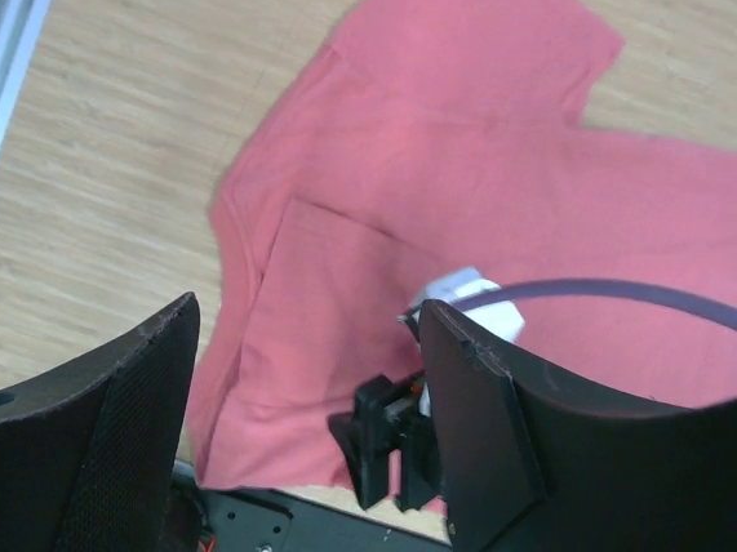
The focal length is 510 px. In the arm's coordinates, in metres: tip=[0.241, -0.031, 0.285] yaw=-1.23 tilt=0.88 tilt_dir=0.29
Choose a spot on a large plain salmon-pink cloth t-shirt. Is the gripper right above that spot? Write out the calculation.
Large plain salmon-pink cloth t-shirt: pixel (454, 127)
Where the gripper would land: (299, 266)
Offset right in the image: about 0.132 m
Offset up in the image: about 0.118 m
Image right, in the arm's axes = (cos(yaw), sin(yaw)) = (cos(-1.23), sin(-1.23)) = (0.334, -0.942)
Image up, in the arm's axes = (-sin(yaw), cos(yaw)) = (0.942, 0.334)
Move = offset right * image right + offset up * image up = 0.132 * (0.334, -0.942) + 0.118 * (0.942, 0.334) = (0.155, -0.085) m
New position = tip + move = (0.241, -0.031) + (0.155, -0.085) = (0.396, -0.116) m
Distance to move = sqrt(0.155^2 + (-0.085)^2) = 0.177 m
Lined up (within 0.02 m)? 0.177 >= 0.02, so no
